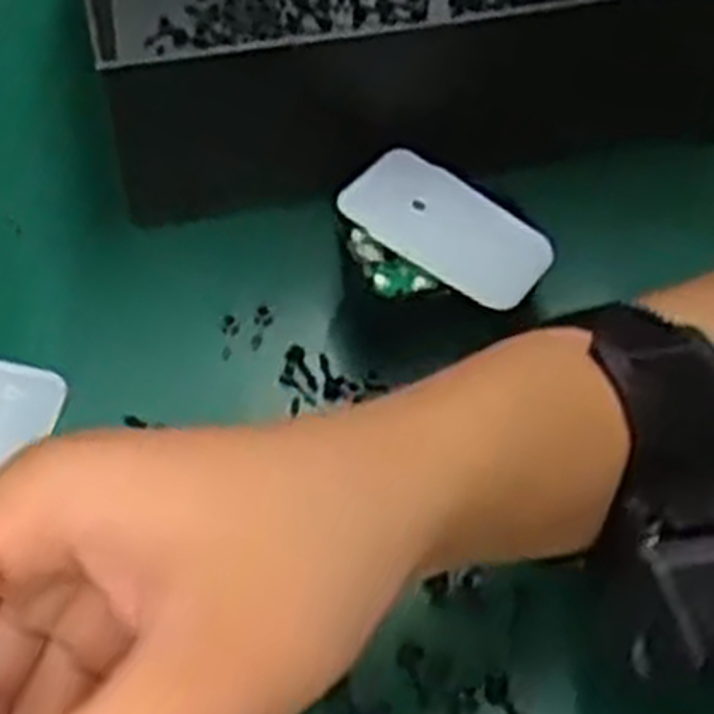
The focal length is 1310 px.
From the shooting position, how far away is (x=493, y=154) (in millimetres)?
487

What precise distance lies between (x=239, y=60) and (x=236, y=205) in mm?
72

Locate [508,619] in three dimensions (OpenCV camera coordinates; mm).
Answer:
(44, 75, 406)

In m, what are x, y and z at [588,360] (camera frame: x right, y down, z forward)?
(0.059, 0.000, 0.343)

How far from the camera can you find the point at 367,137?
47.0 cm

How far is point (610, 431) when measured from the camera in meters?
0.333

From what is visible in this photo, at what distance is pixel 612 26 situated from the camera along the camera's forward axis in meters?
0.444

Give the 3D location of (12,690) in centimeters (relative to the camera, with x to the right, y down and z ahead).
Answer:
(-8.4, 8.0, 32.9)

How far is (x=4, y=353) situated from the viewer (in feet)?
1.490

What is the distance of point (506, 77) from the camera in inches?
17.94

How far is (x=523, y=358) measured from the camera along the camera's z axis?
0.343 meters

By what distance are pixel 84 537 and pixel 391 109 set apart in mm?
226

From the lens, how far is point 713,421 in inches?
13.92

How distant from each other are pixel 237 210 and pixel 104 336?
0.233 ft

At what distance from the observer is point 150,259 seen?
18.69 inches

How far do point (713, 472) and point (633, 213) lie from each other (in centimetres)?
17.0

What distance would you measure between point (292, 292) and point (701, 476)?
0.559ft

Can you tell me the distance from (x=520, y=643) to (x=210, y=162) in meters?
0.191
